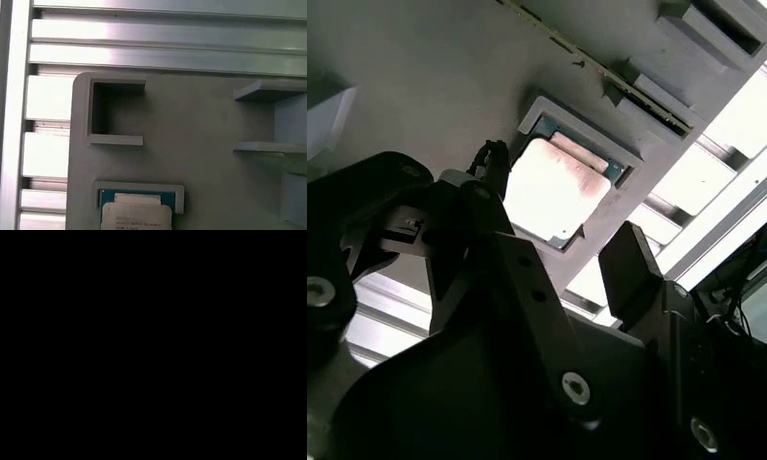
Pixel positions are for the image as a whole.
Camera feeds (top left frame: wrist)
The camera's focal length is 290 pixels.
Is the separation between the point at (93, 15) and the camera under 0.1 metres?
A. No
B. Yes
A.
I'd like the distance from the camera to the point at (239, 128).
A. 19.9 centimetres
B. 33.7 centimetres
A.
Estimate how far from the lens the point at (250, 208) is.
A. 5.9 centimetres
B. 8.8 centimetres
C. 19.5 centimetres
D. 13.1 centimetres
C.
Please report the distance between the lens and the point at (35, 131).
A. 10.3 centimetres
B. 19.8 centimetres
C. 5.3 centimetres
B.
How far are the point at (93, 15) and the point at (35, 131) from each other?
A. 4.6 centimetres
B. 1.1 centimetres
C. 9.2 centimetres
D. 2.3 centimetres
C.
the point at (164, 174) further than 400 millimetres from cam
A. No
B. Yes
A.
